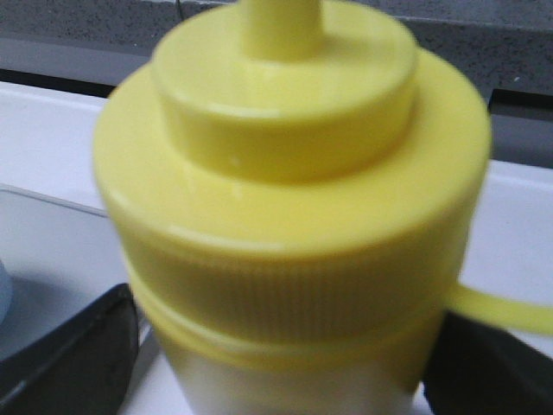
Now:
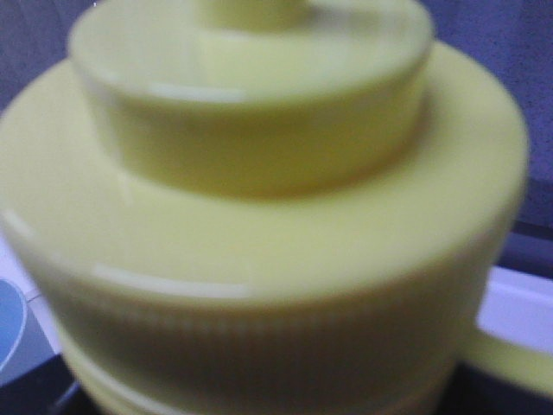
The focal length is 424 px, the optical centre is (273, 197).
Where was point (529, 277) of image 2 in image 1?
[543, 172]
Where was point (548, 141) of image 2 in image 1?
out of view
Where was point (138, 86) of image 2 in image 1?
moved
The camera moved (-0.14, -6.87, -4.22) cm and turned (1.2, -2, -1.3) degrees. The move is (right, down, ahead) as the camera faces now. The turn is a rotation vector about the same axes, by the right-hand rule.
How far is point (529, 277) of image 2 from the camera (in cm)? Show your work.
In image 1: (543, 172)
Lens distortion: small
Without the rotation = (543, 172) rotated by (-1.2, 2, 1.3) degrees = (564, 187)
Parallax in y = 187 - 277 = -90 px
Pixels from centre = 187 - 197 = -10 px
Depth = (focal length · move down - pixels from centre · move ahead) / parallax = (424 · (-6.87) - (-10) · (-4.22)) / (-90) = (-2912.88 - 42.2) / (-90) = -2955.08 / (-90) = 32.8 cm
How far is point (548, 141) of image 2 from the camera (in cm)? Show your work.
In image 1: out of view, so can't triangulate
Estimated depth ≈ 29.4 cm
